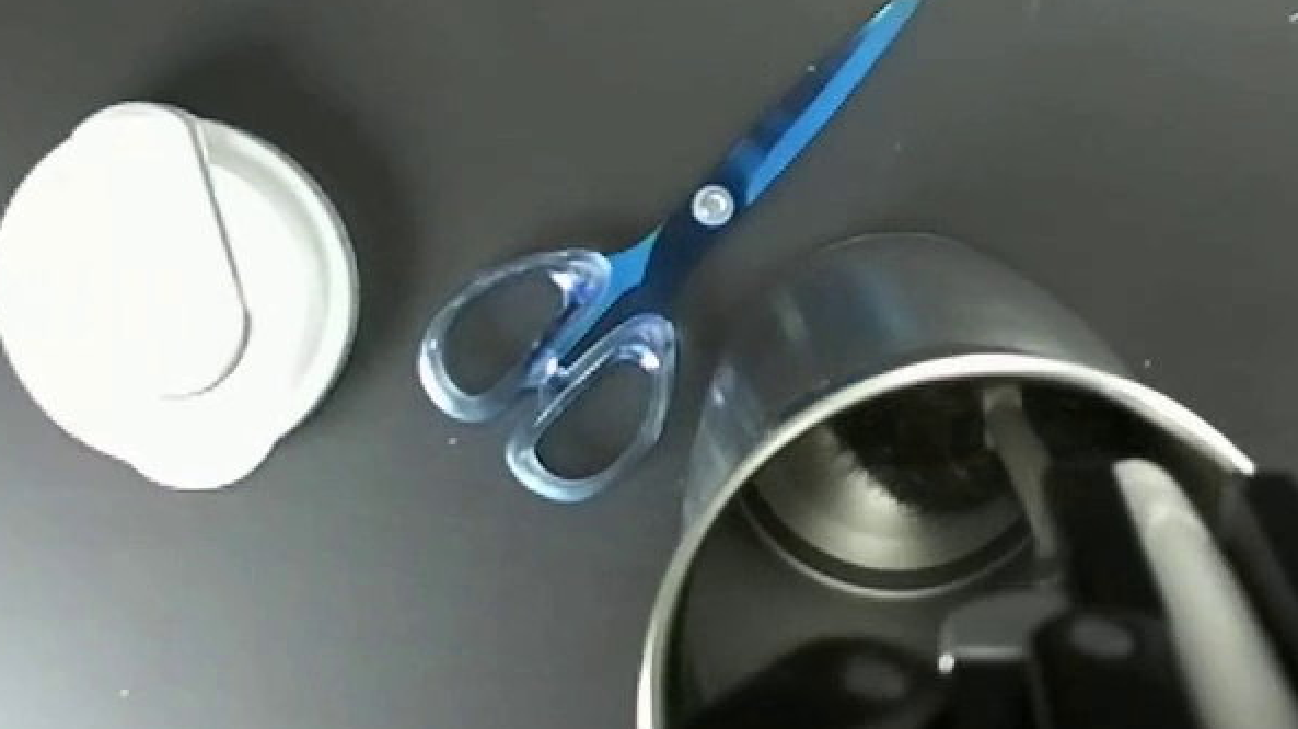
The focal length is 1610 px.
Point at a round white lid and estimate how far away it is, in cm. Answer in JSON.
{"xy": [167, 268], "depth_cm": 39.6}
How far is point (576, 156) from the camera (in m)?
0.411
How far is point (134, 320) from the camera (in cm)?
39.8
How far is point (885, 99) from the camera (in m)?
0.413
